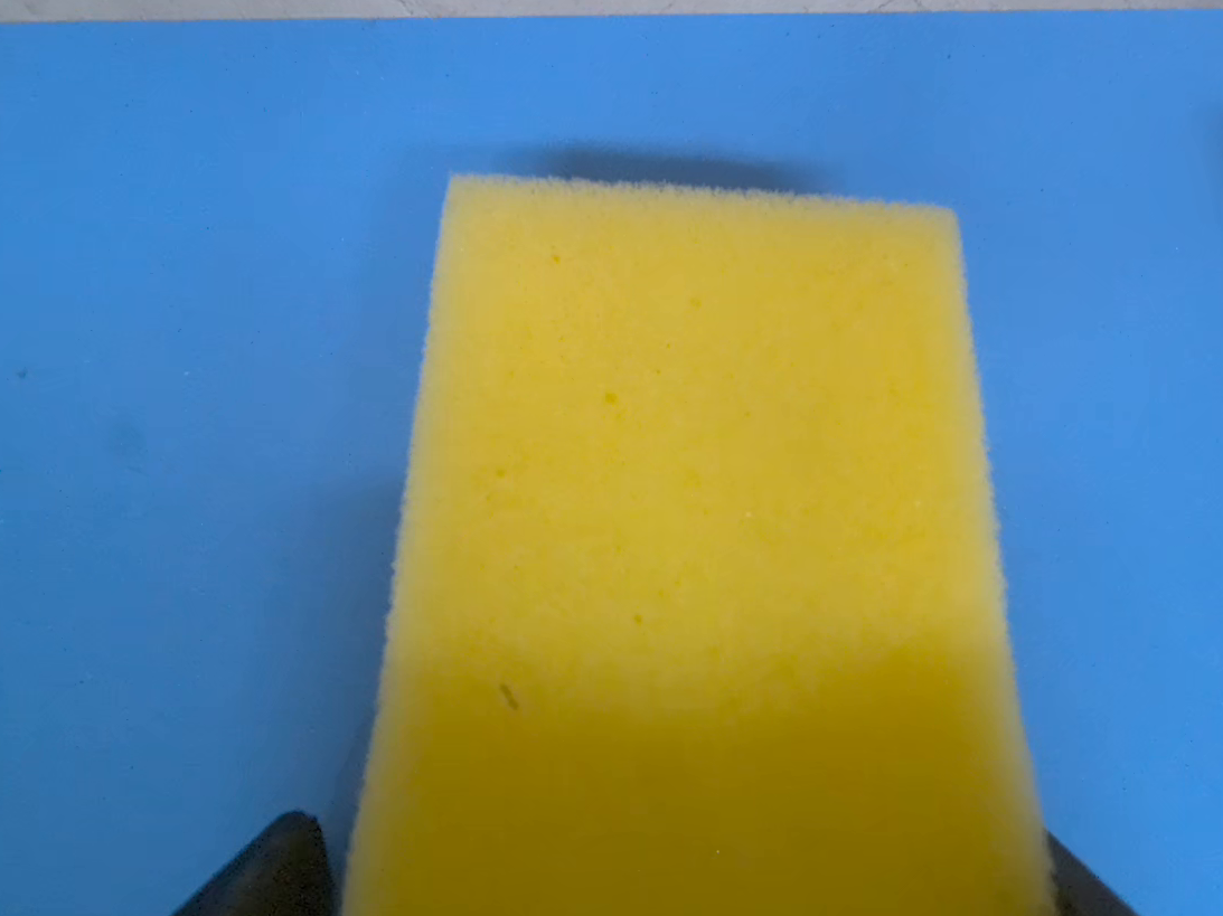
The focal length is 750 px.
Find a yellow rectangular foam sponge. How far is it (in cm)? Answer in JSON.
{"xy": [696, 900], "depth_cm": 7.2}
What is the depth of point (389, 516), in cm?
11.6
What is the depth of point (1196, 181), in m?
0.147
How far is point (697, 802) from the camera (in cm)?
7.6
